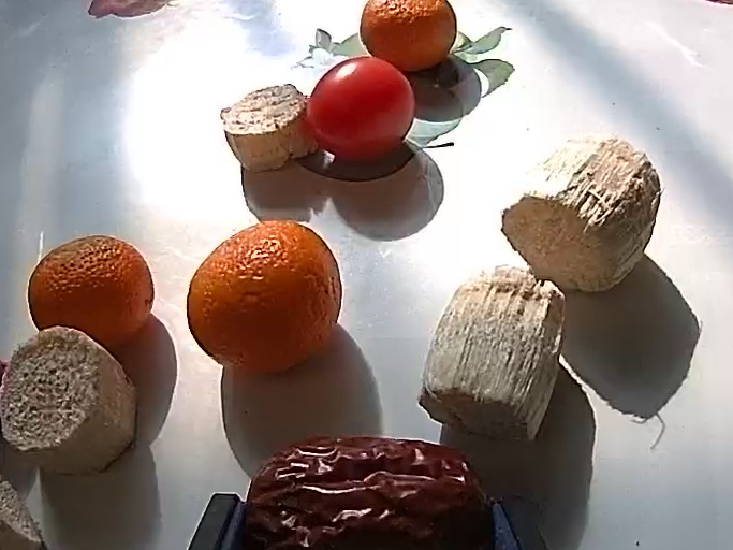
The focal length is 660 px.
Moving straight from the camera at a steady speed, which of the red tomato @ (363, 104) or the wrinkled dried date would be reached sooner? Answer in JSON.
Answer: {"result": "the wrinkled dried date"}
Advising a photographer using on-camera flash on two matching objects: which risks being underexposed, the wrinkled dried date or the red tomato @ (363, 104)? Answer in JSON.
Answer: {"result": "the red tomato"}
